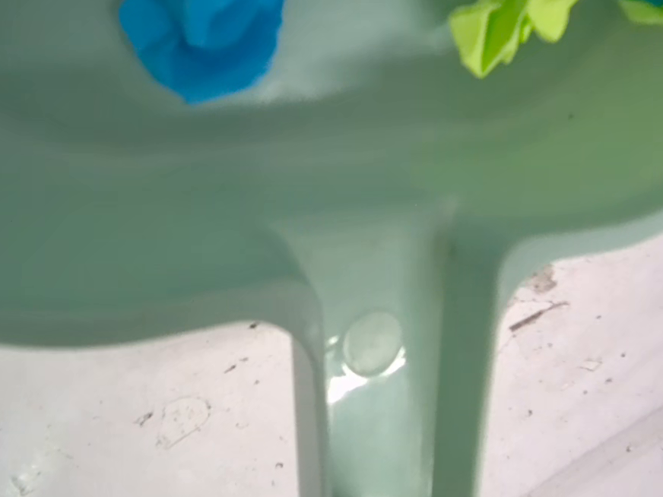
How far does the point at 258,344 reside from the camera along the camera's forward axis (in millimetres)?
131

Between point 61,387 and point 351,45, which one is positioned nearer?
point 351,45

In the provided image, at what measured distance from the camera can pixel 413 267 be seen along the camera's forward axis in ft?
0.243

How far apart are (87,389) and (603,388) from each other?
160 millimetres

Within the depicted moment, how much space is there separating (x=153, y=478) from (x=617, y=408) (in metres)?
0.157

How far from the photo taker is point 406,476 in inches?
3.35

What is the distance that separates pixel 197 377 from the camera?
132mm

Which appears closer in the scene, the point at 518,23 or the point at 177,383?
the point at 518,23

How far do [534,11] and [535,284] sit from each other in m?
0.080

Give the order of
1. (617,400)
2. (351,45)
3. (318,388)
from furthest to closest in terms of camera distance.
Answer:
(617,400), (351,45), (318,388)

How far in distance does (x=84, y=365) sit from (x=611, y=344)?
0.505 feet

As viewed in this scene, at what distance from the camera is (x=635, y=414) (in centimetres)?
18.7

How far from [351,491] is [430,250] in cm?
3.9

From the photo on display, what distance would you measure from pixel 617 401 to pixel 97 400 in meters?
0.168

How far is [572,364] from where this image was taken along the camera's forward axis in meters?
0.165

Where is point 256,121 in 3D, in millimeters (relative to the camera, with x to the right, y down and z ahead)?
(-13, -20, 87)

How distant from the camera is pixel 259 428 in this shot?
0.146m

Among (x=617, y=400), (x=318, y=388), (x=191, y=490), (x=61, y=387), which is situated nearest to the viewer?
(x=318, y=388)

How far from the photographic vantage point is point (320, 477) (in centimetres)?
7.2

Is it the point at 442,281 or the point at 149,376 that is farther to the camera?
the point at 149,376

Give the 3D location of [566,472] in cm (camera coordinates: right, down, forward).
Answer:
(8.9, 8.0, 19.7)

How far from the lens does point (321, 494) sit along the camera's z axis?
0.073m

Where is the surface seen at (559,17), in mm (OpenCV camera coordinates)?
(37, -35, 84)
